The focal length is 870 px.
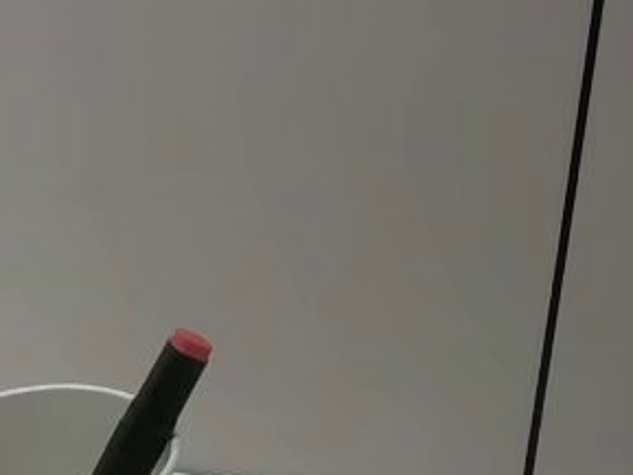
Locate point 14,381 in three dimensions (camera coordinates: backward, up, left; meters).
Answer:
(-0.446, -0.077, 0.162)

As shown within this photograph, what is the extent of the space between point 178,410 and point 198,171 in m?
0.151

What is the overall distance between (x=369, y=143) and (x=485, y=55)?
0.059 metres

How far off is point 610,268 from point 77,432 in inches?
9.05

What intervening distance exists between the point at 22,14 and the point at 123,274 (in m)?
0.129

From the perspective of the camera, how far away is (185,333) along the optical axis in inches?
10.76

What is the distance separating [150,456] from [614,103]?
22.8cm

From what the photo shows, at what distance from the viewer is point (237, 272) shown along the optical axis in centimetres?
40.6

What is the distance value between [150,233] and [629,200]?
21.1 cm

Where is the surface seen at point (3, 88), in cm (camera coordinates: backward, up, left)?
(-39.4, 6.9, 14.6)

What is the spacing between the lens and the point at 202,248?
1.328ft

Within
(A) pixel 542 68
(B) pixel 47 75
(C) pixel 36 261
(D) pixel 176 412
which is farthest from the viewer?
(C) pixel 36 261

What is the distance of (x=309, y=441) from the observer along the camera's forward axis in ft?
1.410

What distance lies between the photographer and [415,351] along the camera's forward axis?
1.328ft

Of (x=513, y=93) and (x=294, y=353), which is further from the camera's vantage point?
(x=294, y=353)

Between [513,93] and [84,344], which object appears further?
[84,344]

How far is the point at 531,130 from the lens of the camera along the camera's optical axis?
364mm

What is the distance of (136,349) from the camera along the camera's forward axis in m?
0.429

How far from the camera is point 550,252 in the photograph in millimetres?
379

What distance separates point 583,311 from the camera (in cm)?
38.5

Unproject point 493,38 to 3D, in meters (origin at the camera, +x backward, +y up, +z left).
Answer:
(-0.355, 0.079, -0.070)

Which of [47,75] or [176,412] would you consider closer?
[176,412]

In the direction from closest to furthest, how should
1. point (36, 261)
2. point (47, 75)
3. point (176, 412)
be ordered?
point (176, 412), point (47, 75), point (36, 261)
